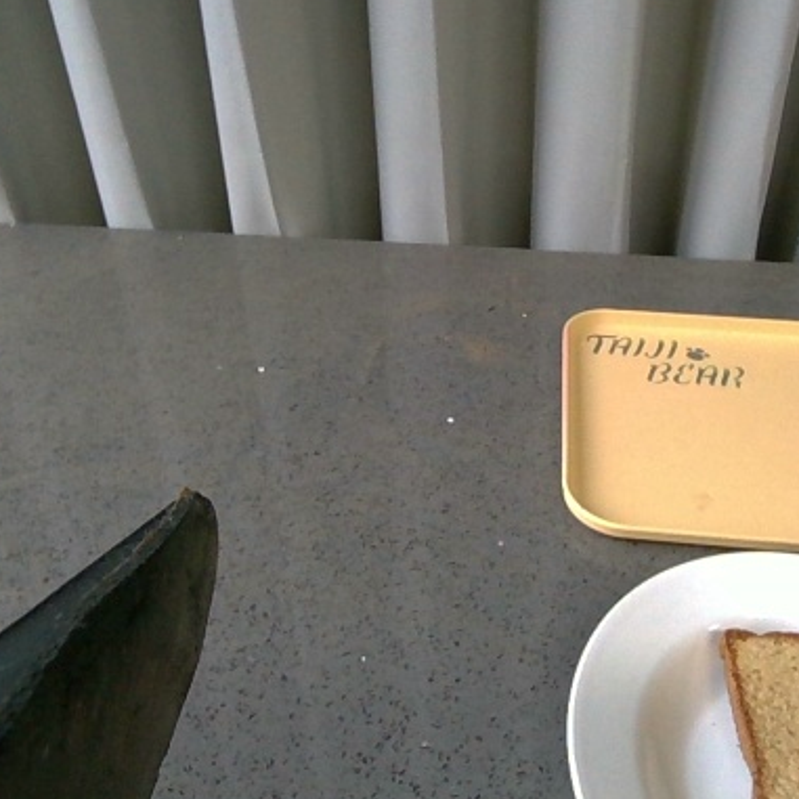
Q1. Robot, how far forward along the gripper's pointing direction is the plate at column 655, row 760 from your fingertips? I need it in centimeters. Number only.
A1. 12.5

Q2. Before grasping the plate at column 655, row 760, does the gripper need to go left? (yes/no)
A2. No

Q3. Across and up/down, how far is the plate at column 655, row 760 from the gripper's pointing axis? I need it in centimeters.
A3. right: 6.4 / down: 23.6

